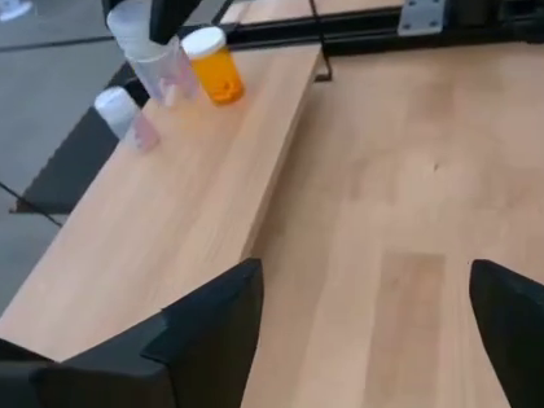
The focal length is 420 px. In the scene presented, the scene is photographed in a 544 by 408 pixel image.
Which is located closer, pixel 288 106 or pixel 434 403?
pixel 434 403

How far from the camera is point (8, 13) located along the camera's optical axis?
4.05 metres

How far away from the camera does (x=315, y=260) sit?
350 millimetres

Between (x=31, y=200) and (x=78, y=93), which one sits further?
(x=78, y=93)

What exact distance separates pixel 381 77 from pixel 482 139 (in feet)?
0.50

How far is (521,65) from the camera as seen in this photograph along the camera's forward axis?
0.41 meters

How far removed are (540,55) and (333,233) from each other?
30.0cm

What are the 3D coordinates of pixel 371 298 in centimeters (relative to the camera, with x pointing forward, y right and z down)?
(31.2, 7.6, 7.2)

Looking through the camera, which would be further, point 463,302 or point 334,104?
point 334,104

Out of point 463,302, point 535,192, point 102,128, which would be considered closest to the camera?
point 463,302

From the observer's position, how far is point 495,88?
1.326 feet

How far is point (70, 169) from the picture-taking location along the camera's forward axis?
2.13m

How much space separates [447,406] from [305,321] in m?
0.12

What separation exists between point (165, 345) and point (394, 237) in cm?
29.5

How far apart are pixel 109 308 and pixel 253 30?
0.42m

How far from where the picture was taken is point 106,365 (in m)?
0.06

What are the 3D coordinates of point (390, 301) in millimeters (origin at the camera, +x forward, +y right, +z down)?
(306, 89, 73)

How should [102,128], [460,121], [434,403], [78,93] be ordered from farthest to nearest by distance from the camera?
[78,93], [102,128], [460,121], [434,403]

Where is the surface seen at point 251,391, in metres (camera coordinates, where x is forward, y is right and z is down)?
(0.300, -0.014, 0.134)

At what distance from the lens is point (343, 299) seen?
0.32 m

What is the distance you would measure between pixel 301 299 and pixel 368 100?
24.3 cm

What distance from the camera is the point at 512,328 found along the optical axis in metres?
0.08

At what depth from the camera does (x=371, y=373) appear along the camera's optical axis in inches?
10.93
